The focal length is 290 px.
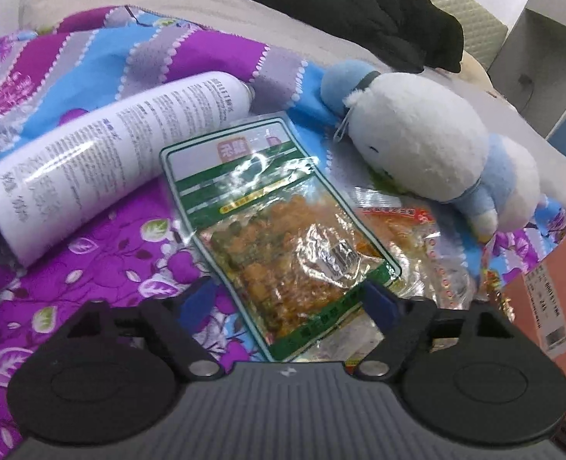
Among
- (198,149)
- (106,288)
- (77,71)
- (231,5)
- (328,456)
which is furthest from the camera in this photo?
(231,5)

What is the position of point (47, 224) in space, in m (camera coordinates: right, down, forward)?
(-0.116, -0.001, 0.106)

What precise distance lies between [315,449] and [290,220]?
0.132 m

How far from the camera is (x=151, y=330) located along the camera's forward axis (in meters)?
0.076

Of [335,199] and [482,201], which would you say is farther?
[482,201]

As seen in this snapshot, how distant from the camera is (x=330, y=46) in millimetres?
362

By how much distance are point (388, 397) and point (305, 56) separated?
0.327 m

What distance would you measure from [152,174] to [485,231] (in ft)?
0.918

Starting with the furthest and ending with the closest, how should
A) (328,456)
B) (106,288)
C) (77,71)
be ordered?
(77,71) → (106,288) → (328,456)

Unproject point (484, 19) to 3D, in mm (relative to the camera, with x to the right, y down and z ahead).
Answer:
(1223, -1266, 1054)

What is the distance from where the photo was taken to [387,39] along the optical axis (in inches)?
16.30

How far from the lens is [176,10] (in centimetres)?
27.6

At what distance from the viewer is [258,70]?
236 mm

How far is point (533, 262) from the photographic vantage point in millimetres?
279

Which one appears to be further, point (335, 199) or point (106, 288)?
point (335, 199)

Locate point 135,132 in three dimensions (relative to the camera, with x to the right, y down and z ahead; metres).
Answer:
(-0.083, -0.054, 0.140)

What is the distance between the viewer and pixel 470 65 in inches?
29.37

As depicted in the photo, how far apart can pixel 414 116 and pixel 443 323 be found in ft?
0.552

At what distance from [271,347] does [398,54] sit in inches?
20.00

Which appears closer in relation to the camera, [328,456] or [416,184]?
[328,456]

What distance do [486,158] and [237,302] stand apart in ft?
0.781

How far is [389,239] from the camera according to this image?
18.1cm

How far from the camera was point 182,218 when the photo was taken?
15.5 cm
